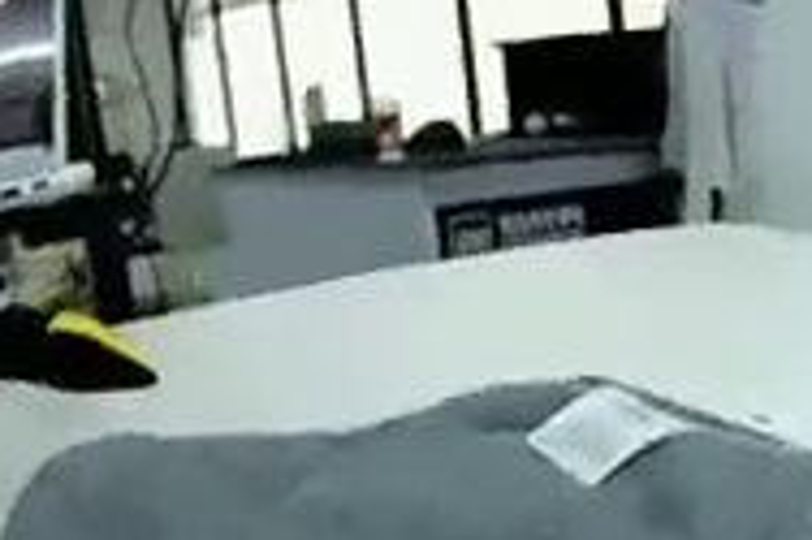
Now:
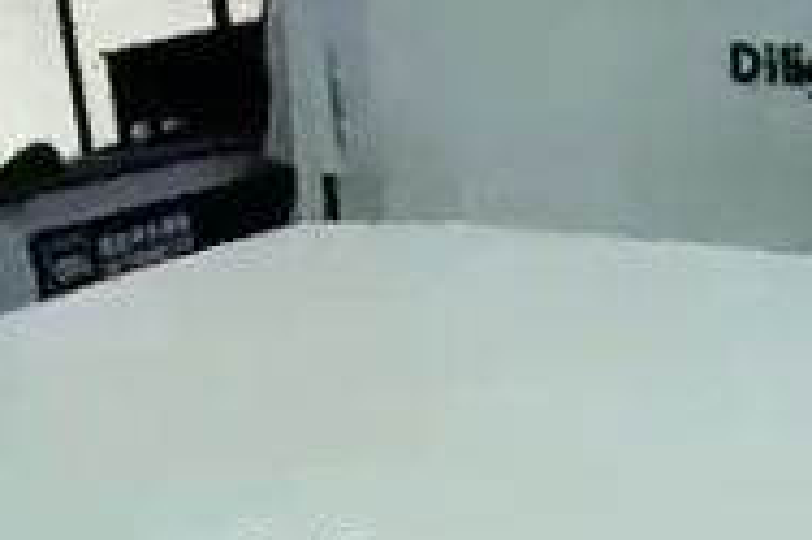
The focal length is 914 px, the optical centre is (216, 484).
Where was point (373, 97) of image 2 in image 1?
[764, 119]
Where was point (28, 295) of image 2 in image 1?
[432, 256]
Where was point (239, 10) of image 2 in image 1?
[637, 17]
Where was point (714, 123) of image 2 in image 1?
out of view
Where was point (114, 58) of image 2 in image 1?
[507, 48]
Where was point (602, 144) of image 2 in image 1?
out of view
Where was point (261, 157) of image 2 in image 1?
[657, 162]
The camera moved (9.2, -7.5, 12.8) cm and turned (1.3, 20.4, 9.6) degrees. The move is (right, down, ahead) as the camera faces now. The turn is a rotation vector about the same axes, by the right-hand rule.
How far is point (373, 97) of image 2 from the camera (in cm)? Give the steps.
Same point in image 1: (764, 119)
Lens distortion: too large to triangulate
Depth by eye ≈ 240.7 cm
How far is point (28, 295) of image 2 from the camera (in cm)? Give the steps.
Same point in image 1: (432, 256)
Lens distortion: too large to triangulate
Depth by eye ≈ 209.5 cm
